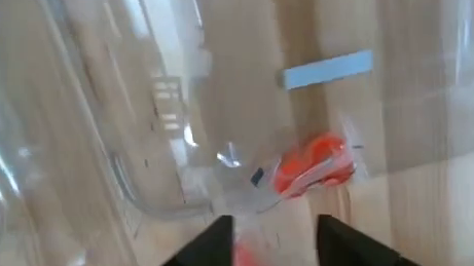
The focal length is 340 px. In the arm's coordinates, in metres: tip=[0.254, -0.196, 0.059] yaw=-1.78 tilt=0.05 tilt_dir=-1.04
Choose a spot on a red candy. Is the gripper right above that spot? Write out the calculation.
Red candy: pixel (316, 160)
Spot straight below the gripper: (263, 164)
Error right in the image ≈ 0.028 m
Error up in the image ≈ 0.002 m
Image right, in the arm's axes = (cos(yaw), sin(yaw)) = (cos(-1.78), sin(-1.78)) = (-0.208, -0.978)
Image up, in the arm's axes = (-sin(yaw), cos(yaw)) = (0.978, -0.208)
Move = error right * image right + error up * image up = 0.028 * (-0.208, -0.978) + 0.002 * (0.978, -0.208) = (-0.004, -0.028) m
Target = tip + move = (0.254, -0.196) + (-0.004, -0.028) = (0.250, -0.224) m
Length of the move = sqrt((-0.004)^2 + (-0.028)^2) = 0.028 m
Lined up (within 0.02 m)? 0.028 >= 0.02, so no
